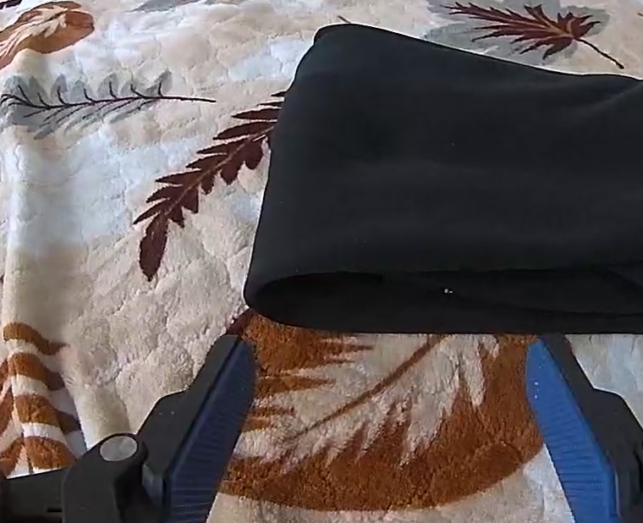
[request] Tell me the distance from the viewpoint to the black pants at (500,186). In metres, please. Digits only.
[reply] 0.183
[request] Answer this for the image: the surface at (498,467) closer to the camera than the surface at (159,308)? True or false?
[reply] True.
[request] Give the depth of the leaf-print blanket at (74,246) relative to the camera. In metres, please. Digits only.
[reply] 0.232
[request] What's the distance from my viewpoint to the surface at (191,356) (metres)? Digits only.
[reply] 0.197
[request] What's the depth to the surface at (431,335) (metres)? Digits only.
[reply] 0.197
